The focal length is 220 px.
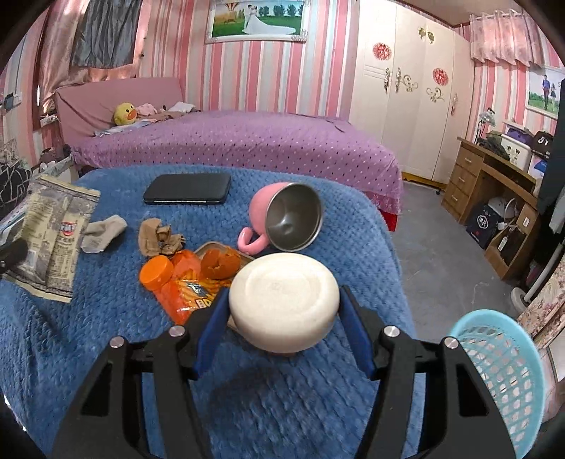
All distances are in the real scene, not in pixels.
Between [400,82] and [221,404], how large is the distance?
2601 mm

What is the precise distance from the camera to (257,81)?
2289 millimetres

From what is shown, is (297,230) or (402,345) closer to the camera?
(402,345)

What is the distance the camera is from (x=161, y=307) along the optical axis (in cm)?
17.2

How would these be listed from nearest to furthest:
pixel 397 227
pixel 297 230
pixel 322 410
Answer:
pixel 322 410, pixel 297 230, pixel 397 227

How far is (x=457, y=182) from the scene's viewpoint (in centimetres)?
151.9

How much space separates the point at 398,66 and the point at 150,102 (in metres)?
2.71

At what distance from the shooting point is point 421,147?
6.494 ft

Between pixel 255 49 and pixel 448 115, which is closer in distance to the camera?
pixel 448 115

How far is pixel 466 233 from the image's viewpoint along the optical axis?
1.36m

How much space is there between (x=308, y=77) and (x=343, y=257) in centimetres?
280.0

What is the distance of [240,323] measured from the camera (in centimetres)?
9.8

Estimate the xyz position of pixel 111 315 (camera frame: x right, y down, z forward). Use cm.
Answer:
(-16.6, 8.1, 15.1)

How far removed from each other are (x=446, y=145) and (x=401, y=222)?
1552 millimetres

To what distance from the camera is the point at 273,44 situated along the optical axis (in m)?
1.98

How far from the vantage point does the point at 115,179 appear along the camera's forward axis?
378mm

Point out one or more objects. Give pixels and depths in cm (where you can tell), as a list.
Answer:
- cap [156,272]: 18.4 cm
- pink mug [282,222]: 29.6 cm
- grey sock [102,232]: 22.5 cm
- black flat case [186,188]: 33.7 cm
- light blue mesh basket [501,370]

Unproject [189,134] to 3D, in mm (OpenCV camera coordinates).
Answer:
(-470, -491, 947)
